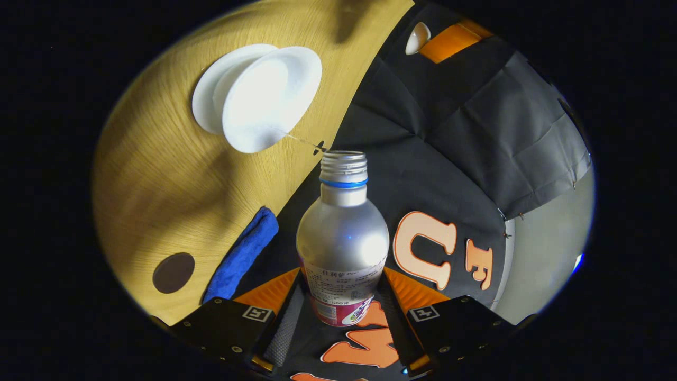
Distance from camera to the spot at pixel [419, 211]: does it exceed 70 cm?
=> no
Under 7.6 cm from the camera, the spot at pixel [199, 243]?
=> no
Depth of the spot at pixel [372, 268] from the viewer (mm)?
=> approx. 93 mm
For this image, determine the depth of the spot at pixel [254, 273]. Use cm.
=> approx. 36.1 cm
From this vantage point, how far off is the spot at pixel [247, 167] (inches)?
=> approx. 8.8 in
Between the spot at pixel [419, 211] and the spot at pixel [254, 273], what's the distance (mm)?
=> approx. 579 mm
